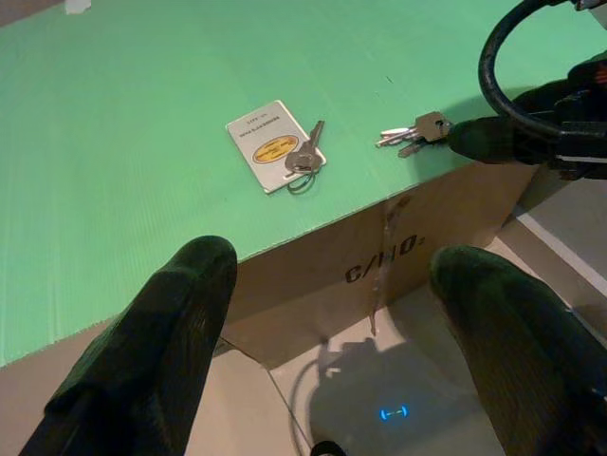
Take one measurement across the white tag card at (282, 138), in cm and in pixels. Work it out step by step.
Actual size ~ 4.6 cm
Opposite edges: (247, 161), (301, 127)
Size in pixels = sqrt((301 - 247)**2 + (161 - 127)**2) = 64 px
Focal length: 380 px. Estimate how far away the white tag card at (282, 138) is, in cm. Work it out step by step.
Distance from the camera = focal length * actual size / size in pixels = 380 * 4.6 / 64 = 27.3 cm
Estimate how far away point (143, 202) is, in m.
0.267
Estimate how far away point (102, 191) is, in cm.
28.0
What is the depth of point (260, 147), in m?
0.272
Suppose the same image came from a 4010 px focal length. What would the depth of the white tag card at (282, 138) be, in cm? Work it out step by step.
Distance from the camera = focal length * actual size / size in pixels = 4010 * 4.6 / 64 = 288.2 cm
